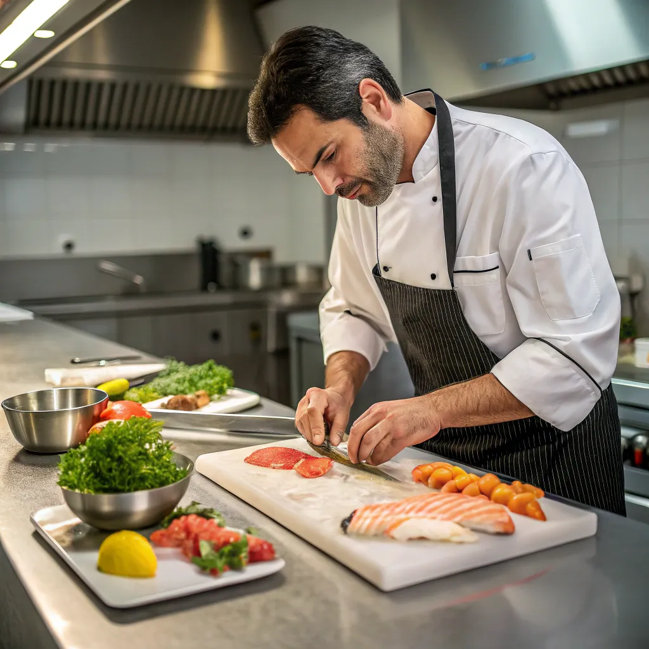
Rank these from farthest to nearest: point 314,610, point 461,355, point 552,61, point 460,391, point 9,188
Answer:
point 9,188 → point 552,61 → point 461,355 → point 460,391 → point 314,610

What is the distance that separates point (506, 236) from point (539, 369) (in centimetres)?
29

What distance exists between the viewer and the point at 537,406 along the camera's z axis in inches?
55.9

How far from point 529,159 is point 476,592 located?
0.90m

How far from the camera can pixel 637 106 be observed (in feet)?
9.88

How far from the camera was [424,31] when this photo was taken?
3.42m

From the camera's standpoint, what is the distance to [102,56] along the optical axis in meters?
4.32

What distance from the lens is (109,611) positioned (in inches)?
36.0

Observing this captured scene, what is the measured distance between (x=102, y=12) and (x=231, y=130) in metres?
3.52

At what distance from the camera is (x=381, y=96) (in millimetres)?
1520

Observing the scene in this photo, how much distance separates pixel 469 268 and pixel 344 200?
0.45 metres

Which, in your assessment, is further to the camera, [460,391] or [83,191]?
[83,191]

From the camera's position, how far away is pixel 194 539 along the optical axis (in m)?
1.02

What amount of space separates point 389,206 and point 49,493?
927 mm

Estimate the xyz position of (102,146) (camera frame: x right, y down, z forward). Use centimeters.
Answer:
(-143, -115, 506)

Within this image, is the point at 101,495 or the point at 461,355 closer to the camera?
the point at 101,495

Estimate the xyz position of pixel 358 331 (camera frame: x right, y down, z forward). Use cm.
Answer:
(8, 2, 196)

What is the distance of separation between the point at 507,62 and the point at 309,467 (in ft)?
7.18

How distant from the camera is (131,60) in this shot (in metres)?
4.38

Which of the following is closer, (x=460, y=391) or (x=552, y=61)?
(x=460, y=391)

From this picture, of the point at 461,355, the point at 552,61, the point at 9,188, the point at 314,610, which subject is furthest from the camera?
the point at 9,188

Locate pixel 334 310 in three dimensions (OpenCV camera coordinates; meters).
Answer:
(0.03, -0.04, 2.02)

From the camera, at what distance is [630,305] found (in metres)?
3.08
